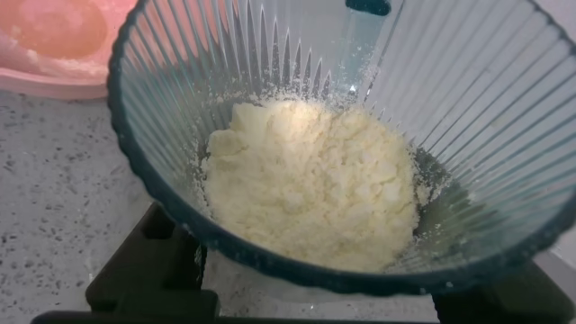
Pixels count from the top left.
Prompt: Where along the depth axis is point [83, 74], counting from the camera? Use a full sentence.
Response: Point [83, 74] has a depth from the camera of 16.9cm.

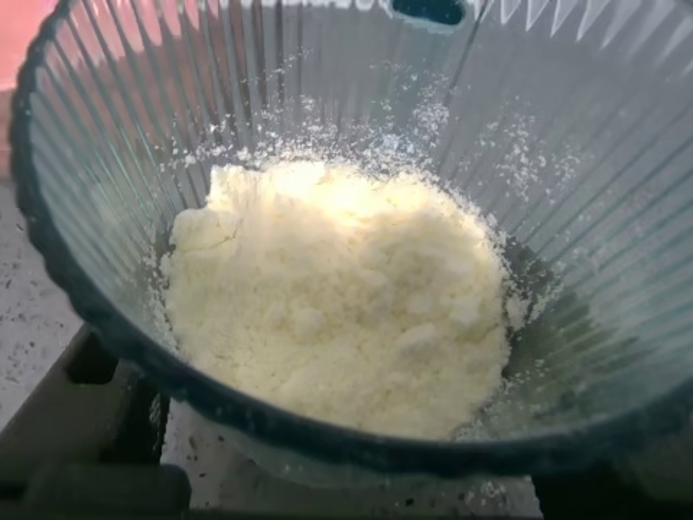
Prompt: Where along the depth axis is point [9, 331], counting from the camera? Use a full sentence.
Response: Point [9, 331] has a depth from the camera of 14.9cm.

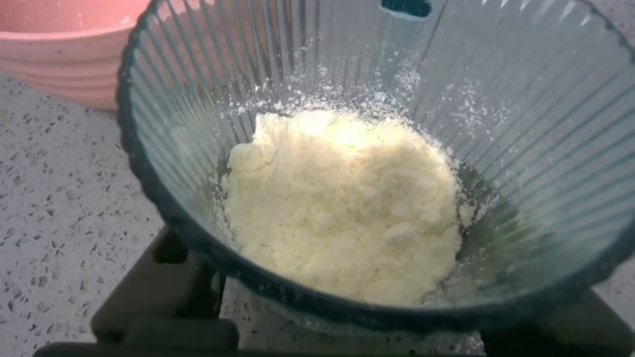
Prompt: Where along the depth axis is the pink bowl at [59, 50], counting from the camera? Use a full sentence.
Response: The pink bowl at [59, 50] has a depth from the camera of 10.4cm.

